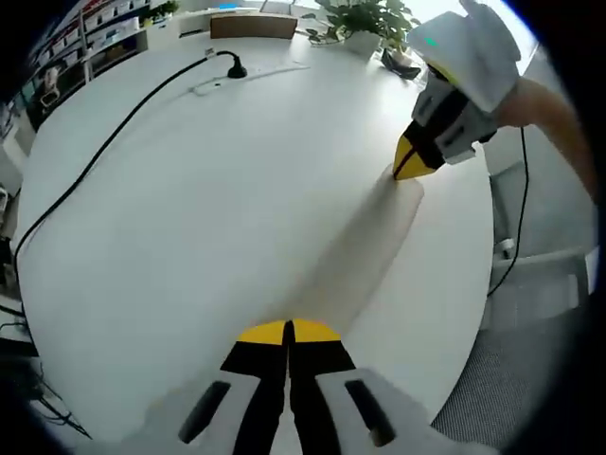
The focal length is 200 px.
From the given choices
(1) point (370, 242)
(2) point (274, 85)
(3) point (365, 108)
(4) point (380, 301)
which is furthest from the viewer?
(3) point (365, 108)

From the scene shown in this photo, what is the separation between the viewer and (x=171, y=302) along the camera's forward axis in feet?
0.438

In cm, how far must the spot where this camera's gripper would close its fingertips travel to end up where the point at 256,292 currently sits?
4.1

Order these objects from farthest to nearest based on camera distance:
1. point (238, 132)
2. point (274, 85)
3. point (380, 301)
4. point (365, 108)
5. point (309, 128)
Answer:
point (365, 108), point (274, 85), point (309, 128), point (238, 132), point (380, 301)

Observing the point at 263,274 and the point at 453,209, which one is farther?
the point at 453,209

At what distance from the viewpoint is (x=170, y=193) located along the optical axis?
0.170 metres

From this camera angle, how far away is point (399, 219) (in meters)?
0.215

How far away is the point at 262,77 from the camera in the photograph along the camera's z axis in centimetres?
29.1

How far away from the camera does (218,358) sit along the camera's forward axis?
12.5cm

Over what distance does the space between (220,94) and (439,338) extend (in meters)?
0.458

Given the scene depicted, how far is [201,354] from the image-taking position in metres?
0.123

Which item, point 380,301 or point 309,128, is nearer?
point 380,301

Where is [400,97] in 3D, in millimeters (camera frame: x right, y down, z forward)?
(284, -360, 402)

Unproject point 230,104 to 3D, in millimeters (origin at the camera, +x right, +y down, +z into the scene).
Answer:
(-95, -181, 240)

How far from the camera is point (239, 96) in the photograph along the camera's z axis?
0.827ft

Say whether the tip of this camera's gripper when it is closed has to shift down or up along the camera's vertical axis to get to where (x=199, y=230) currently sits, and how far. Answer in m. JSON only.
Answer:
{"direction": "up", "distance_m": 0.049}

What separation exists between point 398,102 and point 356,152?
0.992ft

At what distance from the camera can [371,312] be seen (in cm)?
16.5

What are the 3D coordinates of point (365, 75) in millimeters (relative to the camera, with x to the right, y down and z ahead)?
(198, -433, 414)

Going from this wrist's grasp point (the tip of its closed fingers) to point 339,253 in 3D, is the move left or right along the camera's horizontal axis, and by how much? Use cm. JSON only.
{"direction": "right", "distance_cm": 4.3}

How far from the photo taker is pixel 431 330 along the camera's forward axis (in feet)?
0.549

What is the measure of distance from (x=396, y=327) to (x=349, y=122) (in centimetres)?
28.6

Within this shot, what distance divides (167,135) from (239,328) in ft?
0.788

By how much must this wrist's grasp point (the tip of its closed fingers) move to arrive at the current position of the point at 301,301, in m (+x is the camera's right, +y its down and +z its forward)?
(0.007, 0.009, 0.033)

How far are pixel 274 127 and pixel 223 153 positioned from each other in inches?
3.00

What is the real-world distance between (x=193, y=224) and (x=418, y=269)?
23.9cm

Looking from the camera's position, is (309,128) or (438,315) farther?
(309,128)
